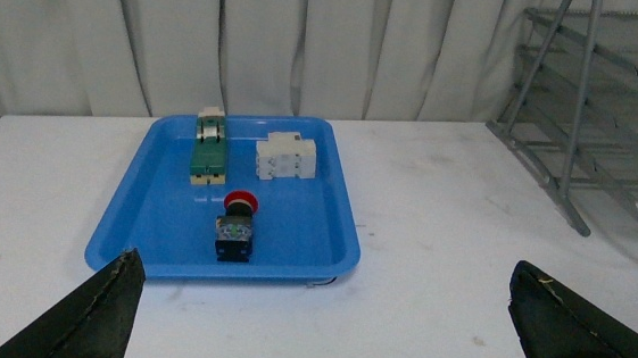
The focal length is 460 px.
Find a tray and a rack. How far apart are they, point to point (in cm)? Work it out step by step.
Tray: at (165, 211), depth ≈ 53.4 cm
Rack: at (580, 109), depth ≈ 50.9 cm
Offset in the image plane ≈ 48.9 cm
Depth offset = 53.4 - 50.9 = 2.5 cm
Straight-line distance = sqrt(offset in the image plane^2 + depth offset^2) = sqrt(48.9^2 + 2.5^2) = 49.0 cm
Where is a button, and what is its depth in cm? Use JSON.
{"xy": [235, 229], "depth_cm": 46.0}
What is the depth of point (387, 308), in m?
0.42
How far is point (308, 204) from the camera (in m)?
0.56
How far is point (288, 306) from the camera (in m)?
0.42
